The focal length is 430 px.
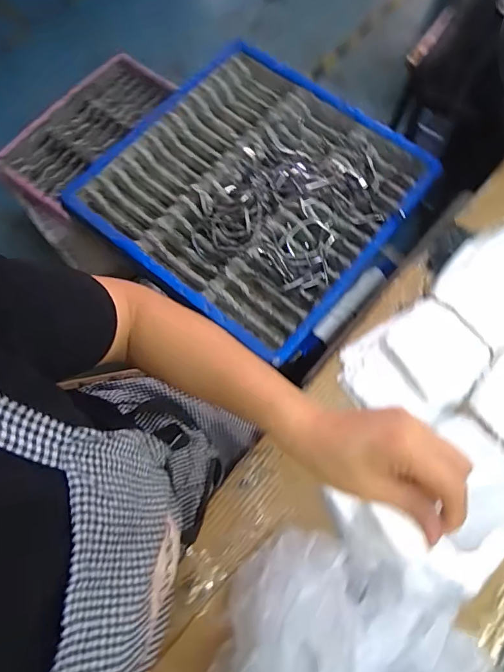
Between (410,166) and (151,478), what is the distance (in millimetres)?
797

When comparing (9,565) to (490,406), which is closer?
(9,565)

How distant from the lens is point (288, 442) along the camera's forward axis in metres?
0.33

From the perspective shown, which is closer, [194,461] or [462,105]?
[194,461]

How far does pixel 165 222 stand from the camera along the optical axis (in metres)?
0.84

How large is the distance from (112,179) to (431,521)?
865mm

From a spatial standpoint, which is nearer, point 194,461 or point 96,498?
point 96,498

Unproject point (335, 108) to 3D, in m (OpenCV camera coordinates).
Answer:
(0.180, -0.489, 0.922)

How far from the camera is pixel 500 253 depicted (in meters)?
0.51

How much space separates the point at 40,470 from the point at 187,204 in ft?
2.32

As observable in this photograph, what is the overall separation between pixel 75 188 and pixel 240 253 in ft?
1.24

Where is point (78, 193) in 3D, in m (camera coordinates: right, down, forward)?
(-0.354, -0.291, 0.878)

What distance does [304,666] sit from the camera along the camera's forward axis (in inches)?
11.94

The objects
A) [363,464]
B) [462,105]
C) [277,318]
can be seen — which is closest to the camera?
[363,464]

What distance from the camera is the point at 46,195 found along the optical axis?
1.22m

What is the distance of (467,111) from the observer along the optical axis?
0.90 metres

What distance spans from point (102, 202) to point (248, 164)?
310mm

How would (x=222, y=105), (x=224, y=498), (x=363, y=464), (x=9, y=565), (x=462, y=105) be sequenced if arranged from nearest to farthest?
(x=9, y=565) < (x=363, y=464) < (x=224, y=498) < (x=462, y=105) < (x=222, y=105)

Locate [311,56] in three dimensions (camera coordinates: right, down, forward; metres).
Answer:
(0.287, -1.352, 2.078)

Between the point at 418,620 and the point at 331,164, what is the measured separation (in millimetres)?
724

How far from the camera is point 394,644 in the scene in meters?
0.35

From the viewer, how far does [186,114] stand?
37.26 inches

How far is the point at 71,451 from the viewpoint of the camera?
25.4cm
